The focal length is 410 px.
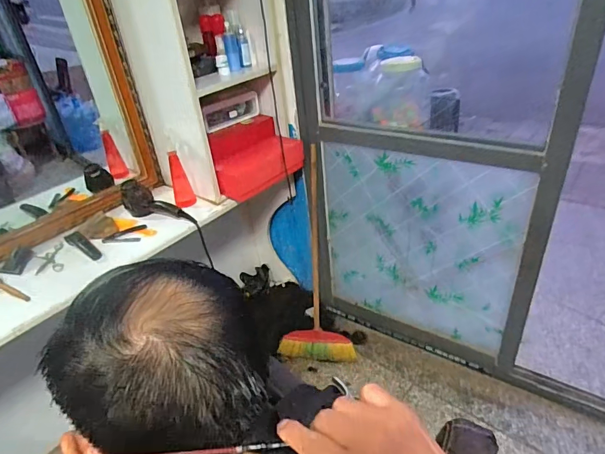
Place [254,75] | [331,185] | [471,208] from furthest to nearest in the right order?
[331,185], [254,75], [471,208]

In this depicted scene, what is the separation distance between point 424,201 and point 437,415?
0.772 meters

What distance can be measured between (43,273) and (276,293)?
1.041 metres

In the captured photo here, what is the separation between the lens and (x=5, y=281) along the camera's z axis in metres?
1.115

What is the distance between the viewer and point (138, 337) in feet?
0.992

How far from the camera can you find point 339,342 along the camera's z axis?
168.4 centimetres

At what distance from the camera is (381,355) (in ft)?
5.536

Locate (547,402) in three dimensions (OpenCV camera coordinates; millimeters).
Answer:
(872, 625, 1472)

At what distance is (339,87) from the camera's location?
1.889 meters

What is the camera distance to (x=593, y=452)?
1320 mm

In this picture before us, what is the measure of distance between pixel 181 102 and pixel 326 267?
934 mm

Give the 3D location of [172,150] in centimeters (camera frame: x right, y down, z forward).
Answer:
(-43.0, -25.4, 136.5)

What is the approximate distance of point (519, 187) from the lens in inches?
46.67

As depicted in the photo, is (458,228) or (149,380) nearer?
(149,380)

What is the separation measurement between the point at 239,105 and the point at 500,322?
3.952 ft

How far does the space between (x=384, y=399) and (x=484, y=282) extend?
1.249m

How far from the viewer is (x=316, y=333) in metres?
1.690

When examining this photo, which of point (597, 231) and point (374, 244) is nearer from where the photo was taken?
point (374, 244)

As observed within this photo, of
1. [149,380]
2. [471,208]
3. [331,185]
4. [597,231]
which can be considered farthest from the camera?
[597,231]

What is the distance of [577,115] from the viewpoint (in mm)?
1030

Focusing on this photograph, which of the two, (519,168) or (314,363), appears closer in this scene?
(519,168)

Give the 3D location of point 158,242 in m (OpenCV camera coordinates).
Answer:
(-0.437, 0.048, 1.258)

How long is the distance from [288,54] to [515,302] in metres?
1.130
